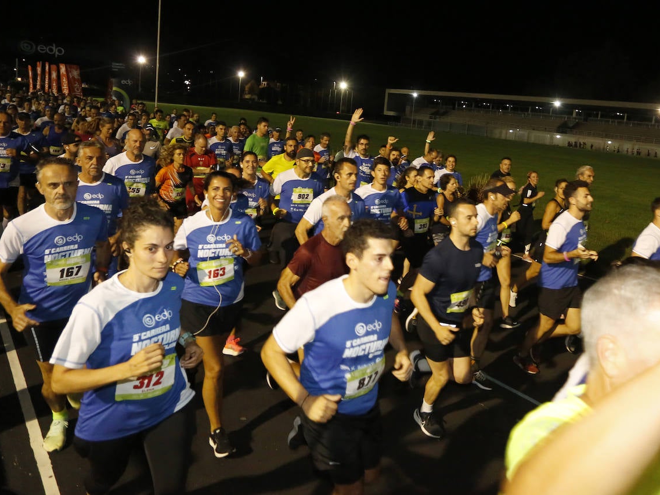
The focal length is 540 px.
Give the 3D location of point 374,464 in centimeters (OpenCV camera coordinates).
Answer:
(28, 137, 345)

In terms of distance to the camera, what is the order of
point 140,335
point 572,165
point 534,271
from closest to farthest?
point 140,335
point 534,271
point 572,165

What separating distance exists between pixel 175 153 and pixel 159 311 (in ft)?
19.6

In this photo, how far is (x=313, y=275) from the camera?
519 centimetres

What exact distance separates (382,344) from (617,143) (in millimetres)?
61354

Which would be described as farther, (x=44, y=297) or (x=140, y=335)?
(x=44, y=297)

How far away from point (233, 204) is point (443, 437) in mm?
4743

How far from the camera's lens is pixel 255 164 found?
896 centimetres

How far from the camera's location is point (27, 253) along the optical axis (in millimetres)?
4502

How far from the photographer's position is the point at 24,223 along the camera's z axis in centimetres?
447

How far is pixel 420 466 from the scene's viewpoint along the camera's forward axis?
4814mm

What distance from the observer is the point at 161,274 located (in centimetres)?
311

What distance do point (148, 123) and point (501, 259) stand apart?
44.1 feet

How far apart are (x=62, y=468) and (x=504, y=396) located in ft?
15.0

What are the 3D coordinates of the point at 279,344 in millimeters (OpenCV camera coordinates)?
(-292, 563, 3136)

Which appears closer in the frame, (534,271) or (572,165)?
(534,271)

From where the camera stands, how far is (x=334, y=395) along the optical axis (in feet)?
9.69

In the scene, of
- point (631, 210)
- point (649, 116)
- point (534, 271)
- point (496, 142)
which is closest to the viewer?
point (534, 271)

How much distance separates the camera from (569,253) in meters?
6.41

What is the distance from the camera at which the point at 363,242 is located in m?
3.27

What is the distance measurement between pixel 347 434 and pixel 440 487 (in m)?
1.70

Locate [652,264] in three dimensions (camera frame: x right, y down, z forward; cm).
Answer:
(142, 7, 244)

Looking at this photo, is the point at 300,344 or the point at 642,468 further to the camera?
the point at 300,344
